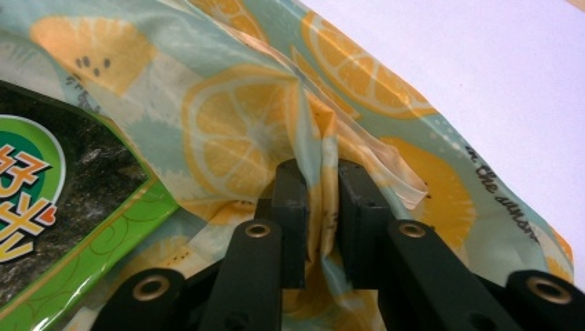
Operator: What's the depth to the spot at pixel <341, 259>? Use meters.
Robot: 0.080
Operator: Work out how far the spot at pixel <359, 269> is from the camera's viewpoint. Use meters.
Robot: 0.073
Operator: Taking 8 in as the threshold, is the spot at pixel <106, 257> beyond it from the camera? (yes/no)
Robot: No.
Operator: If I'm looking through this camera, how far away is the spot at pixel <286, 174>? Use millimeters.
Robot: 83
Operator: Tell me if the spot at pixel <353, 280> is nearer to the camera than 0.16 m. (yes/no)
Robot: Yes.
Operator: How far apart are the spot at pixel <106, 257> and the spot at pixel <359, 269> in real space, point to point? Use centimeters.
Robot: 7.6
